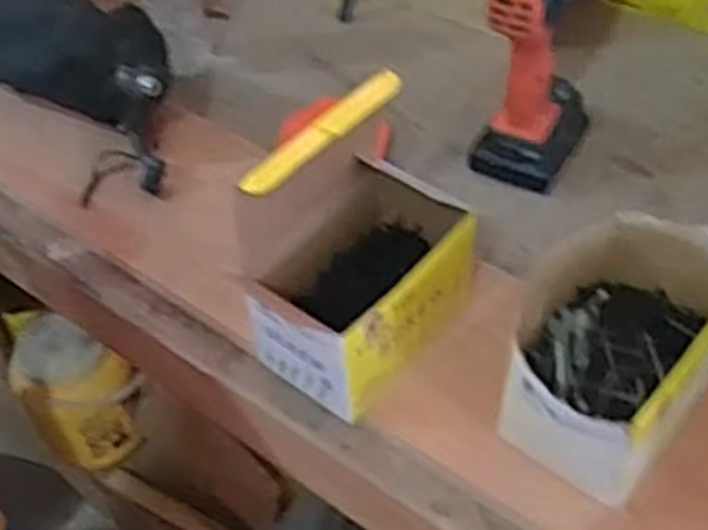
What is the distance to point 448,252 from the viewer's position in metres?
0.64

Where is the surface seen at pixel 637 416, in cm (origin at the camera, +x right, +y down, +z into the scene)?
(16.1, 8.6, 54.0)

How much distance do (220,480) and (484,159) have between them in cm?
59.0

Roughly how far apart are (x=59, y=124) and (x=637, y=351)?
0.55 m

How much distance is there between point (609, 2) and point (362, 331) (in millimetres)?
554

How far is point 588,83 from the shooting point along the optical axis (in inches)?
35.41

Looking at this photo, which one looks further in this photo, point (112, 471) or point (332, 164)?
point (112, 471)

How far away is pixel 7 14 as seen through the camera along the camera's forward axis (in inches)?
32.74

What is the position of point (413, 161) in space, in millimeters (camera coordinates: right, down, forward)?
(53, -94, 856)

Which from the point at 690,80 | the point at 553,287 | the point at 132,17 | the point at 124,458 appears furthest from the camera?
the point at 124,458

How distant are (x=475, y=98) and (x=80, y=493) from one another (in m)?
0.97

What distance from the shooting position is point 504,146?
799 mm

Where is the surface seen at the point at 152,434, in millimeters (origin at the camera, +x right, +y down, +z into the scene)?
(-272, 230, 1272)

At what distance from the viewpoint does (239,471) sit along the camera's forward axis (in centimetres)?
114.4

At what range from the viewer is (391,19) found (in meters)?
0.99

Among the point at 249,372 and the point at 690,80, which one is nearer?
the point at 249,372

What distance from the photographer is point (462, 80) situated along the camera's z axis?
0.92m

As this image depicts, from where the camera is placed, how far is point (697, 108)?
874mm

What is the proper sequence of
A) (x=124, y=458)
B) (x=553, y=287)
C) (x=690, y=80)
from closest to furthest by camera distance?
(x=553, y=287) < (x=690, y=80) < (x=124, y=458)

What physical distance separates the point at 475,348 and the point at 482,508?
0.12 metres

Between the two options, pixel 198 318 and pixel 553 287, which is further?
pixel 198 318

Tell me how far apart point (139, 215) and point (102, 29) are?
0.15 m

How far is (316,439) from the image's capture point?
0.68 meters
